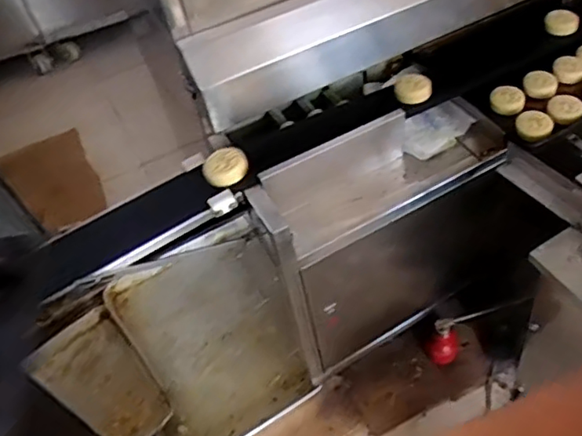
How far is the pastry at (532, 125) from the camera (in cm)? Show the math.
Endpoints: (514, 125), (554, 125)
True span ≈ 8.1 cm
Span in the image = 554 − 514 = 40 px
Focal length ≈ 590 px
Depth = focal length × true span ÷ span in the image = 590 × 8.1 ÷ 40 = 119.5 cm
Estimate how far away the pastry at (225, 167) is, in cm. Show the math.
Endpoints: (202, 167), (249, 167)
True span ≈ 8.3 cm
Span in the image = 249 − 202 = 47 px
Depth = focal length × true span ÷ span in the image = 590 × 8.3 ÷ 47 = 104.2 cm
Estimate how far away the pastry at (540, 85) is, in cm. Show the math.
Endpoints: (522, 84), (558, 84)
True span ≈ 7.9 cm
Span in the image = 558 − 522 = 36 px
Depth = focal length × true span ÷ span in the image = 590 × 7.9 ÷ 36 = 129.5 cm
